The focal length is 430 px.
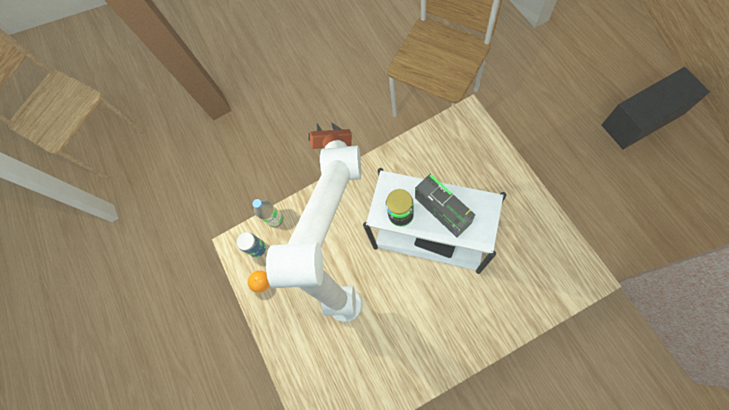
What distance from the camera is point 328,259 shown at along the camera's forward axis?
159.4cm

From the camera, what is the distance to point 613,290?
1.447 meters

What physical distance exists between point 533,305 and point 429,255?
0.384 metres

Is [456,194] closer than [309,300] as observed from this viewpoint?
Yes

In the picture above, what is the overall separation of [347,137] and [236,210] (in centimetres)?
159.5

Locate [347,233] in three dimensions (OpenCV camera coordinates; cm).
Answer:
(-6.3, 10.6, 161.8)

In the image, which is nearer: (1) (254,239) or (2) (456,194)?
(2) (456,194)

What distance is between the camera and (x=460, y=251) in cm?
153.0

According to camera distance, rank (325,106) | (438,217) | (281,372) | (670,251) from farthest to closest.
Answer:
(325,106) > (670,251) > (281,372) > (438,217)

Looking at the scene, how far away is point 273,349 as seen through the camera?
151.7 cm

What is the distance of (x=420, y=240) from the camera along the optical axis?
1552 millimetres

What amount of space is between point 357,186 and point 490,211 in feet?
1.896

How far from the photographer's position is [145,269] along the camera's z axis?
8.573ft

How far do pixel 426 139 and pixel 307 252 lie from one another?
3.191 ft

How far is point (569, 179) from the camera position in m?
2.478

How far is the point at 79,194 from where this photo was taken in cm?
246.1

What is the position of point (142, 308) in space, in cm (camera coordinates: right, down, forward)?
(-131.3, 61.4, 253.8)
